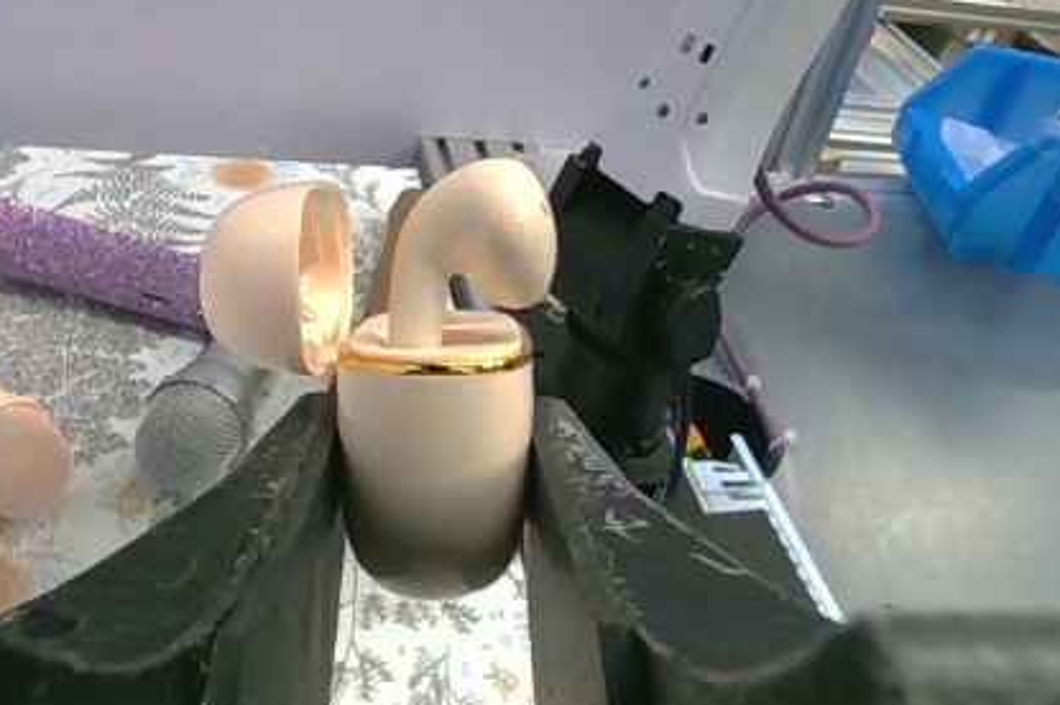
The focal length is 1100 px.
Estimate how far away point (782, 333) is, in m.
0.685
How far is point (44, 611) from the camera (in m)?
0.077
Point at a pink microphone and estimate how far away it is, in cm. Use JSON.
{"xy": [1, 450], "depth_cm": 45.6}
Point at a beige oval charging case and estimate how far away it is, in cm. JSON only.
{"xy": [438, 399], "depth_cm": 11.6}
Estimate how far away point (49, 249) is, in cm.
58.7
